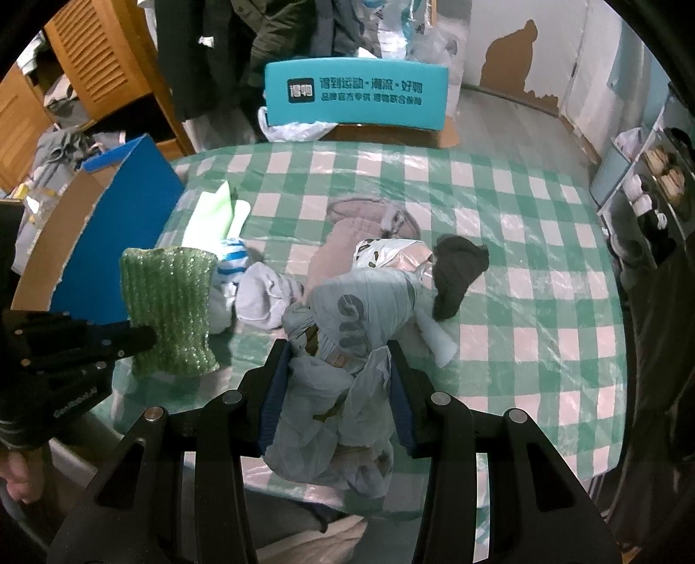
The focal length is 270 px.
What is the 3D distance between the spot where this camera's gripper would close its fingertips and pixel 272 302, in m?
0.109

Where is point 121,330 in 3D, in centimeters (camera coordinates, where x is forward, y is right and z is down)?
(13.7, -14.6, 3.4)

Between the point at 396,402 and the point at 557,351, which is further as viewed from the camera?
the point at 557,351

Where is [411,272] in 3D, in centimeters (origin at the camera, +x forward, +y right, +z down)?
(12.3, 3.5, -0.4)

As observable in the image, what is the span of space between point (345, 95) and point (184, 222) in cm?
35.6

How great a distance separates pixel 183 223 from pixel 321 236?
0.177 meters

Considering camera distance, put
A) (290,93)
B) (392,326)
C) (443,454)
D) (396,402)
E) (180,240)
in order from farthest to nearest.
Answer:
(290,93), (180,240), (392,326), (396,402), (443,454)

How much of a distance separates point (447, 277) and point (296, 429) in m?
0.186

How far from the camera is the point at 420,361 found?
0.221 metres

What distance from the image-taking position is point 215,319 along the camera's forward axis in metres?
0.218

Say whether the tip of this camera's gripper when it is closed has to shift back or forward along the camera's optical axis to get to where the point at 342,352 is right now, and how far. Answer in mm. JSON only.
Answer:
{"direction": "back", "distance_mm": 22}

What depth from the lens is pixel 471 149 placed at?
858 millimetres

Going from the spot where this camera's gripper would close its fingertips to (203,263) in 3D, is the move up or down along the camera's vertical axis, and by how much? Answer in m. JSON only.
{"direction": "up", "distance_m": 0.049}

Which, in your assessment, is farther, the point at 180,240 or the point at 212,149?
the point at 212,149

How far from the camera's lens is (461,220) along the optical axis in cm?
27.7

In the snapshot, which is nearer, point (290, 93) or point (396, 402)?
point (396, 402)

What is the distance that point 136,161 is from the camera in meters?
0.231

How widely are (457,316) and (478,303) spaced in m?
0.027

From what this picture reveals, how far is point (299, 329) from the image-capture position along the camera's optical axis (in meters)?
0.112

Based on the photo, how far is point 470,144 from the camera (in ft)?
2.870

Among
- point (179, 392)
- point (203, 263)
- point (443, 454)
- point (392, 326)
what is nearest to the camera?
point (443, 454)

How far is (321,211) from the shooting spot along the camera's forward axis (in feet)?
0.985

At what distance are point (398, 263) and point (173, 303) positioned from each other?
0.160m

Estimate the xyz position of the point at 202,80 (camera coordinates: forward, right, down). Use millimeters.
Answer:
(432, -310, -465)

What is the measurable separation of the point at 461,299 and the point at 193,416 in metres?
0.213

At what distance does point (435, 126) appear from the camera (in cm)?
42.5

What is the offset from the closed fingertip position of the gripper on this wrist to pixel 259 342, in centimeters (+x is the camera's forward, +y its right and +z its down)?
(11.0, -7.3, 2.1)
